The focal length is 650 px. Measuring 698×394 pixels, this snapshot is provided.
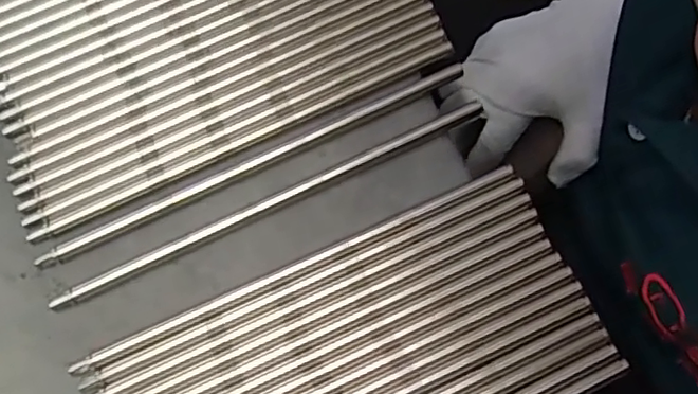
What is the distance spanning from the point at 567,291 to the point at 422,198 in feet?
0.266

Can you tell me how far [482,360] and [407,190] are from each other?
88 millimetres

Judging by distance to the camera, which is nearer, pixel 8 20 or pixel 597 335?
pixel 597 335

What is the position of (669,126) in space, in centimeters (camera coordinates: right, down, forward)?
(13.9, -3.0, 28.2)

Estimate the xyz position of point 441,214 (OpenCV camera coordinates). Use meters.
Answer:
(0.045, 0.008, 0.314)

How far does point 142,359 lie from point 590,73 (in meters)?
0.276

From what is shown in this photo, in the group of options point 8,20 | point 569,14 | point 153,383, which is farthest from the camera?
point 569,14

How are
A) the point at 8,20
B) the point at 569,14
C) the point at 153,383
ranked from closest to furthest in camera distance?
the point at 153,383, the point at 8,20, the point at 569,14

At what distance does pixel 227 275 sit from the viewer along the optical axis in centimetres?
30.8

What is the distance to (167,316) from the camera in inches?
11.95

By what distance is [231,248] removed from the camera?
0.313 m

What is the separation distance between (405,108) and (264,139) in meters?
0.072

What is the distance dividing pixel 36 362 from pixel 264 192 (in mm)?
131

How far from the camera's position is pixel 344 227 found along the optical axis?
0.317 m

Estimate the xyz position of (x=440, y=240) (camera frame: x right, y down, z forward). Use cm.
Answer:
(4.4, 2.1, 31.1)

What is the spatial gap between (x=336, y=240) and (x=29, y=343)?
151 mm

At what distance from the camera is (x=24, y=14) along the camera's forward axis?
0.338 meters

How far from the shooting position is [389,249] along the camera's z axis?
0.310 m

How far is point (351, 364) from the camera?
29.8 centimetres

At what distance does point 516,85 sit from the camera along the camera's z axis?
37.4 cm

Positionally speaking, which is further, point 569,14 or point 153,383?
point 569,14

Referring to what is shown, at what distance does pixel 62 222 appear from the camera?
312mm

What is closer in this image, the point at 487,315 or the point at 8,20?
the point at 487,315
